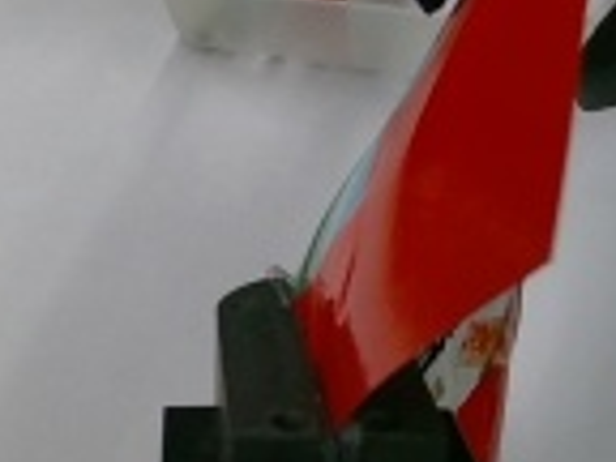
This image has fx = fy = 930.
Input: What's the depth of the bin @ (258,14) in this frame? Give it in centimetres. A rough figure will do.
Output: Around 46 cm
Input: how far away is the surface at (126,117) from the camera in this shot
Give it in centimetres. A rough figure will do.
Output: Around 48 cm
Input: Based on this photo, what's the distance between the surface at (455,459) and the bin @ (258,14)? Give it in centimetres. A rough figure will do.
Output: Around 40 cm
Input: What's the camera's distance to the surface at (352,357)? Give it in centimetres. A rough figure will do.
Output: Around 9 cm
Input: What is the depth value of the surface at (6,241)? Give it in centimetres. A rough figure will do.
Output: Around 43 cm
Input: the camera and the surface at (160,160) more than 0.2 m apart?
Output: Yes
